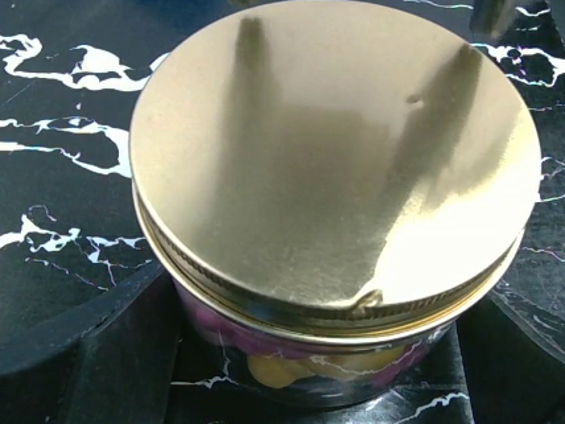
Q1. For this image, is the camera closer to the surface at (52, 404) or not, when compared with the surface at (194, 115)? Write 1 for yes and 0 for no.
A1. 1

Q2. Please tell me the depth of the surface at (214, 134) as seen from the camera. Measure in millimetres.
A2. 100 millimeters

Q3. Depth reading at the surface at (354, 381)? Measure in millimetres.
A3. 115 millimeters

